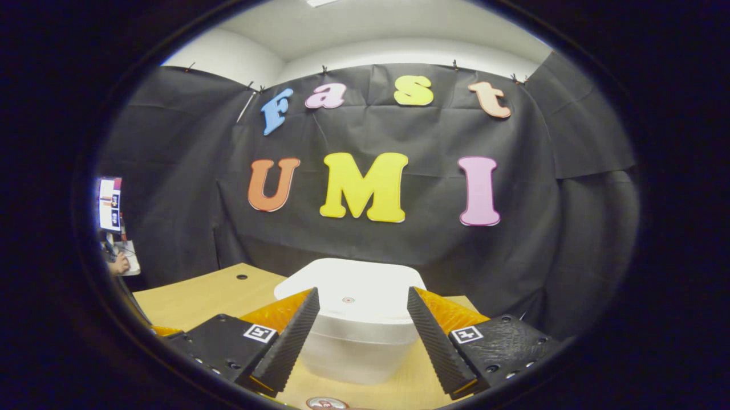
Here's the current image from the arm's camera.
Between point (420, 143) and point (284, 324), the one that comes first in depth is point (284, 324).
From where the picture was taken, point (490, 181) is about 56.9 centimeters away.
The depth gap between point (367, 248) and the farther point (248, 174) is 10.8 centimeters.
